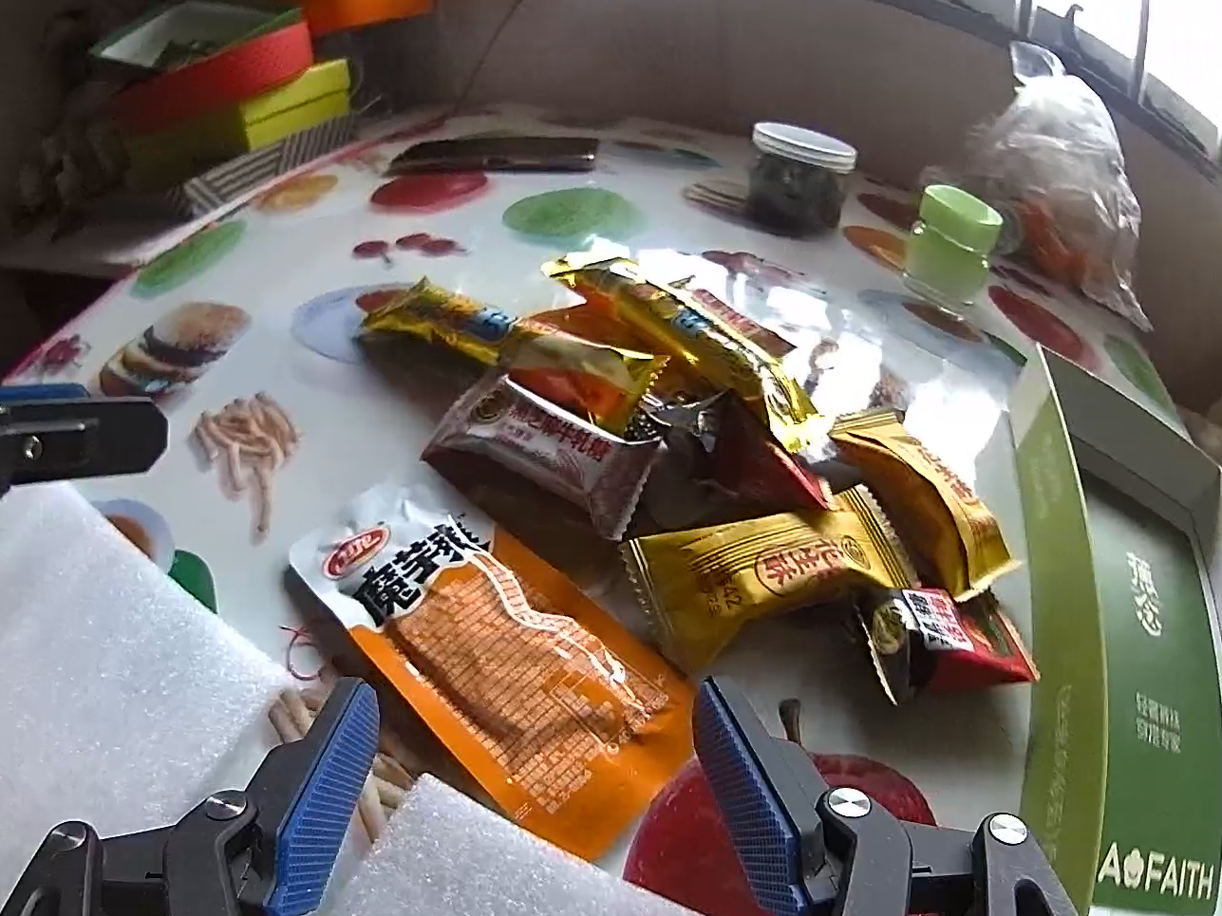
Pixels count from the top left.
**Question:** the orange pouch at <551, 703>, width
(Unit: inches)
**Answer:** 2.0 in.

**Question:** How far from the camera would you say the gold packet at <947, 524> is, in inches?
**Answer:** 5.6 in.

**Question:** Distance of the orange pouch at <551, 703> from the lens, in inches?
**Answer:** 5.2 in.

